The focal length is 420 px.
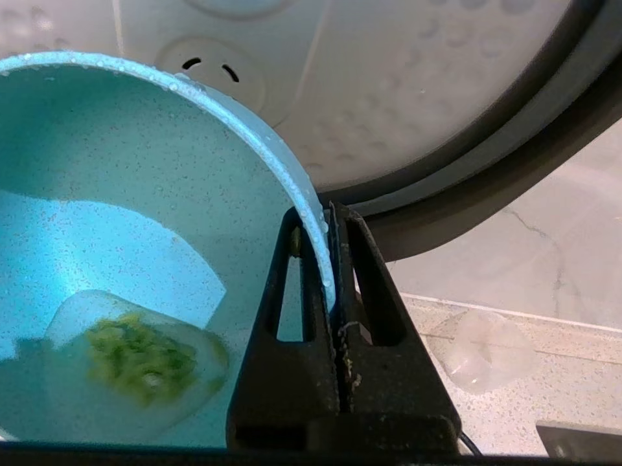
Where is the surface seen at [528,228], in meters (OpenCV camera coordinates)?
(0.197, -0.004, 0.392)

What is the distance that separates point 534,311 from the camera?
0.456 m

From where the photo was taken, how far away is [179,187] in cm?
15.8

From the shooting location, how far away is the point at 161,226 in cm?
16.9

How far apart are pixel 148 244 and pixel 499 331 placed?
41.1 centimetres

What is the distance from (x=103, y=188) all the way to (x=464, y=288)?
37.3 centimetres

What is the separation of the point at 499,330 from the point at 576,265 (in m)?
0.102

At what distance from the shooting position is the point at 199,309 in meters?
0.178

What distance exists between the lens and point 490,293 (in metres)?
0.440

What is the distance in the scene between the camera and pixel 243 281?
0.557ft

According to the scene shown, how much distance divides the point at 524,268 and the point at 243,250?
0.347 m

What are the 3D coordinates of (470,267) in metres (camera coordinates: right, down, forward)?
(0.156, 0.034, 0.419)

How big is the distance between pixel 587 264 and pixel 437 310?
146 millimetres

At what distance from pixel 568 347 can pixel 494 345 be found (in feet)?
0.305

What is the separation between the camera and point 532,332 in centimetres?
47.3

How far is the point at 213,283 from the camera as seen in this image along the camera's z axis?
0.175 metres

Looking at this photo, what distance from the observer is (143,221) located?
168mm

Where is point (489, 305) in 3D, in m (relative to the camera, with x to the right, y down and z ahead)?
(0.187, 0.076, 0.451)
